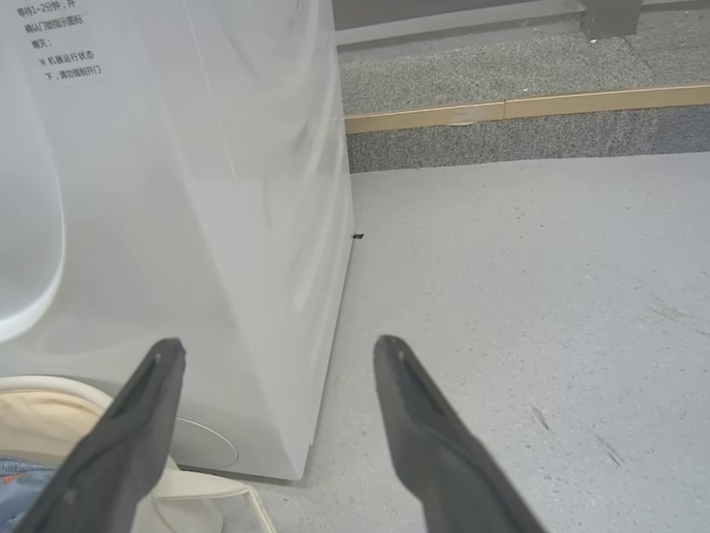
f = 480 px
The estimated depth of the spot at (124,450) from the camera is 2.8 in.
The washing machine at (184,177) has a depth from the camera of 9.3 in.
The wooden strip at (620,100) sits deeper in the scene than the spot at (112,20), by 26.5 in.
The distance between the lens and the spot at (673,53) is 36.1 in.
The camera's distance to the spot at (395,292) is greater than its distance to the spot at (701,436) by 7.3 in.
